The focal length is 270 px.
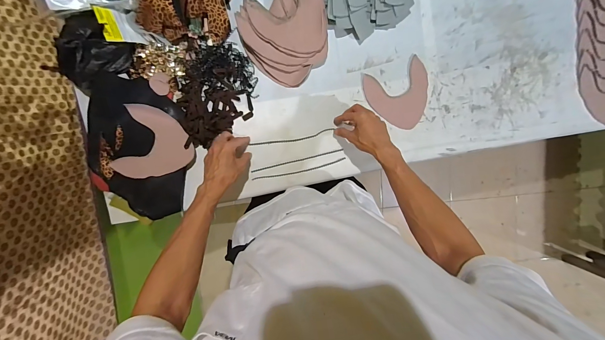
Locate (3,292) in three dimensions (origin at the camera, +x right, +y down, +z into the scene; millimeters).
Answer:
(-549, 225, 487)

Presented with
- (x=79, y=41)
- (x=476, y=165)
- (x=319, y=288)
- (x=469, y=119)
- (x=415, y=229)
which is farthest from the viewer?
(x=476, y=165)

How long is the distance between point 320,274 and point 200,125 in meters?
0.46

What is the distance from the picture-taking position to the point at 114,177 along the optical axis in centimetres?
61.0

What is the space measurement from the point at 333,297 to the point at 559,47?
90.2 centimetres

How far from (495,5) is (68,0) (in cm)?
97.4

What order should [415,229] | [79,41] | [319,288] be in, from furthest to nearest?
[79,41] > [415,229] > [319,288]

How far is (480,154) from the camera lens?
5.092 feet

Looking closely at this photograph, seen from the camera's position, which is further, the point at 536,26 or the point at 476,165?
the point at 476,165

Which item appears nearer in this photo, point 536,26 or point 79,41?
point 79,41

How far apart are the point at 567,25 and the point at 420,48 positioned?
0.40 m

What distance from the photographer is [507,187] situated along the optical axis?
158.2 centimetres

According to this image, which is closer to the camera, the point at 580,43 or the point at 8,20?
the point at 8,20

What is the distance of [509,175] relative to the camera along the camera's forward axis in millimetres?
1562

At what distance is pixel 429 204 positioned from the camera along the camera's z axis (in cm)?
45.3

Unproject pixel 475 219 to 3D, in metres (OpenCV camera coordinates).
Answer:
(1.038, 0.299, 1.590)

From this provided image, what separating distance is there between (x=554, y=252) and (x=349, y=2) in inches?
77.02

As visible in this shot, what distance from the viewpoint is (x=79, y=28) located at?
538mm

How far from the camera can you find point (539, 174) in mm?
1539

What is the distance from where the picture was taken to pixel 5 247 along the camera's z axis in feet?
1.65

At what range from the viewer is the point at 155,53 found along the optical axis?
0.58 m

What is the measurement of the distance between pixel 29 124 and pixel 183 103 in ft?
1.06

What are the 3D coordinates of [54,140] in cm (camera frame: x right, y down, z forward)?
(-59.1, -7.2, 63.3)
